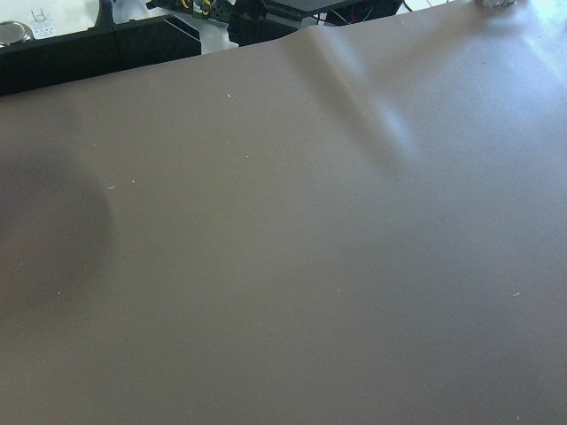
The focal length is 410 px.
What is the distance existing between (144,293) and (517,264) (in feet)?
1.385

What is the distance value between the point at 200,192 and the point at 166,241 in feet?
0.224

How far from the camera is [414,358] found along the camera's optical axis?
0.419 metres

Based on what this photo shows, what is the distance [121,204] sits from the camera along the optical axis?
44.4 cm

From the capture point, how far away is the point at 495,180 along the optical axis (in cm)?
53.7

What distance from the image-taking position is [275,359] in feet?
1.309

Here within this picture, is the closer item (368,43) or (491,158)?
(491,158)

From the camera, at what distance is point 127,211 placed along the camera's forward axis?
442mm

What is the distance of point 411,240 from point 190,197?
0.258 metres

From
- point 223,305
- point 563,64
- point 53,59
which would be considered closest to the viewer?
point 223,305

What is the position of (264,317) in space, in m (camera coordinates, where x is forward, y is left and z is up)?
(0.415, 0.020, -0.103)

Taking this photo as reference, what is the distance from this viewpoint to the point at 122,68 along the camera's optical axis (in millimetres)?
533

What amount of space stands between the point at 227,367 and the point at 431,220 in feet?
0.947

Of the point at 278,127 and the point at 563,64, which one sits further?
the point at 563,64

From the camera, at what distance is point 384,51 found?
61.1 cm

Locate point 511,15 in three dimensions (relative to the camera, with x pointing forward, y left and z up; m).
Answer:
(0.700, -0.389, 0.341)

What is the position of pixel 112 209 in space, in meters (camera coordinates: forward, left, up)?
(0.440, 0.182, 0.006)

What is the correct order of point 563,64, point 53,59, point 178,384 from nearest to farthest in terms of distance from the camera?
1. point 178,384
2. point 53,59
3. point 563,64

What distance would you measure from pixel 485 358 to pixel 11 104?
1.965ft

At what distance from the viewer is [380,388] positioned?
0.402m

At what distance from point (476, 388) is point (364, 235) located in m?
0.192

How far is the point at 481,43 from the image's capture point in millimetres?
655

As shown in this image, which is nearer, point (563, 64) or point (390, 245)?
point (390, 245)
